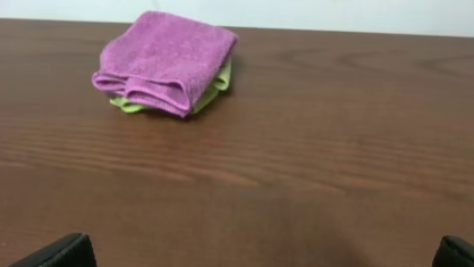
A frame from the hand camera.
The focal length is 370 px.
- Please estimate how far the purple cloth at (x=162, y=60) lies ahead of the gripper tips along its pointing axis. Roughly is fine. Spell it out.
- twelve inches
- How far should the end effector advance along its axis to be level with the green cloth at (x=220, y=82)? Roughly is fine. Spell it out.
- thirteen inches
- how much do we shift the wrist sideways to center the fingers on the purple cloth at (x=162, y=60)
Roughly is fine. Spell it out.
- left four inches
- For the green cloth at (x=220, y=82), what's the left/right correction for the gripper? Roughly is fine. Spell it out.
- left two inches
